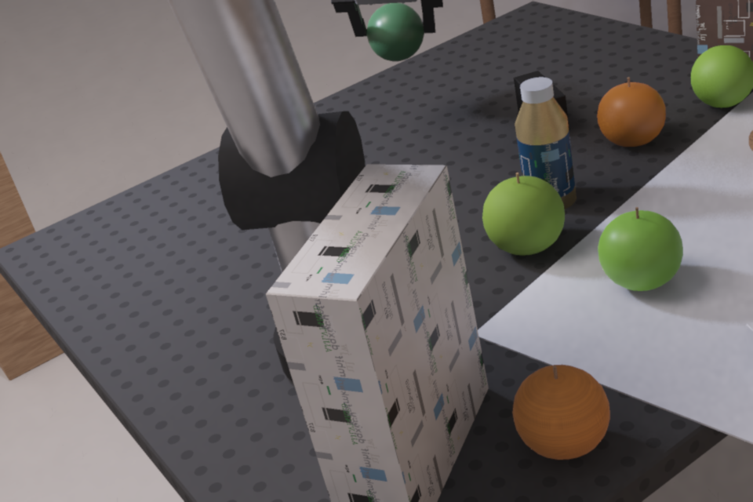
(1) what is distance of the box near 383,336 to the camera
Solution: 63.3 cm
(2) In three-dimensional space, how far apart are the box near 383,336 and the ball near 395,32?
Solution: 61.1 cm
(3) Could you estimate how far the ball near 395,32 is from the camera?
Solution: 116.5 cm
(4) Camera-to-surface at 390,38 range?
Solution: 116.7 cm
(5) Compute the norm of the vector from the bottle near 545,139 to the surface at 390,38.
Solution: 27.2 cm
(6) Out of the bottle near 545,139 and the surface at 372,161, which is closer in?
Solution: The bottle near 545,139
